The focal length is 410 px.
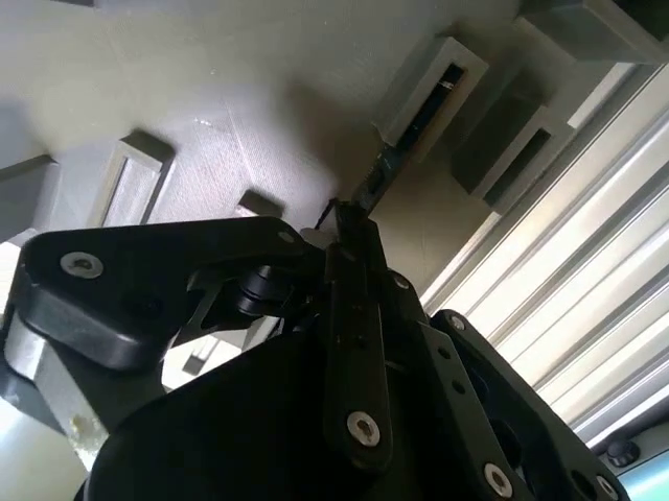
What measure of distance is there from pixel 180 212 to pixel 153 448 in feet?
0.412

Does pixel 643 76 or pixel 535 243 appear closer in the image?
pixel 643 76

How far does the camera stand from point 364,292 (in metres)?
0.101

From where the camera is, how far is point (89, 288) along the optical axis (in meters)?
0.070

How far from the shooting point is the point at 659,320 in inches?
7.79

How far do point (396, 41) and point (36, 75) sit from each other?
5.00 inches

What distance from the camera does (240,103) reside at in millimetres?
148

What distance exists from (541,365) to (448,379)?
0.159 m

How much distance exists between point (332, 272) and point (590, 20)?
9.5 cm

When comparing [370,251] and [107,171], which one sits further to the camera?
[107,171]

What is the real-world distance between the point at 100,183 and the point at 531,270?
18.6 cm

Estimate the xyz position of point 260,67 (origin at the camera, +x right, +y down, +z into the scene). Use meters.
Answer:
(-0.025, -0.063, 0.142)

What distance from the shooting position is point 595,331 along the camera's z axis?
20.2cm

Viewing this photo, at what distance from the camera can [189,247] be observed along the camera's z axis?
9.0 centimetres

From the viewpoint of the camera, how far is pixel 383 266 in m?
0.126

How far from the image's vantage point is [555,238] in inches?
7.04

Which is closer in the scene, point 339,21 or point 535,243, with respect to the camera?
point 339,21

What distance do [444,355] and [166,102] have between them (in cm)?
12.7

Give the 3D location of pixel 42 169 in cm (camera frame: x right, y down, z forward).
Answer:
(-11.2, -3.1, 15.8)

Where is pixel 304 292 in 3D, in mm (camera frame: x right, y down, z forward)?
(-8, 12, 112)

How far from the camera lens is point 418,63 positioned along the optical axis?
0.463 ft

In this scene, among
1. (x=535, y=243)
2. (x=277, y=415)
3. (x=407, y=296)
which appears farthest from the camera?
(x=535, y=243)

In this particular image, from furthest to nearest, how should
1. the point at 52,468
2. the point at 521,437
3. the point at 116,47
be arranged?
the point at 52,468, the point at 116,47, the point at 521,437
